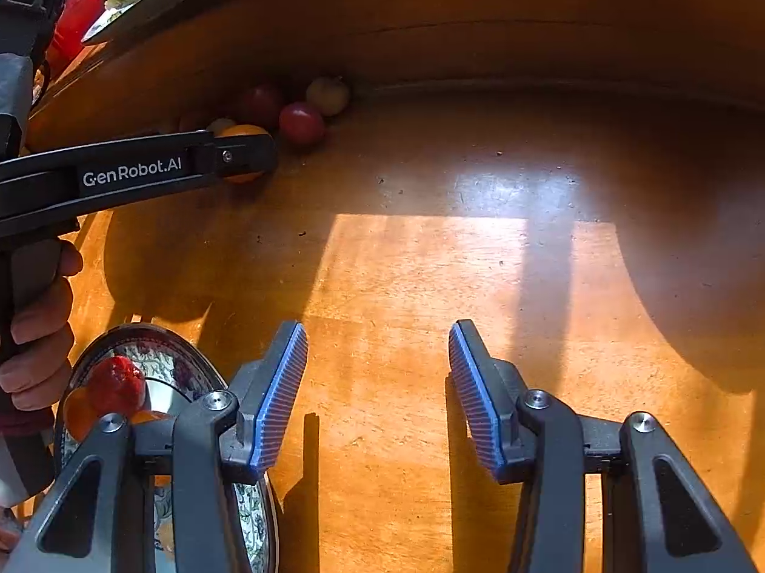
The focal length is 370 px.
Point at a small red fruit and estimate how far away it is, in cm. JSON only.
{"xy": [117, 385], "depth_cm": 13.5}
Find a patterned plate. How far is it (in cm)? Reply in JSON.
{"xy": [178, 374], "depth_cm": 15.1}
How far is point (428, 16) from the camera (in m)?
0.163
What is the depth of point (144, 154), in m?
0.092
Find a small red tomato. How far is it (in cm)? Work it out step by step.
Location: (303, 125)
Edges: (280, 128), (323, 119)
Size in pixels = √((323 − 280)² + (128 − 119)²) = 44 px
True size ≈ 2.5 cm
Distance = focal length × true size / size in pixels = 370 × 2.5 / 44 = 21.0 cm
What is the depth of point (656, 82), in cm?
15.3
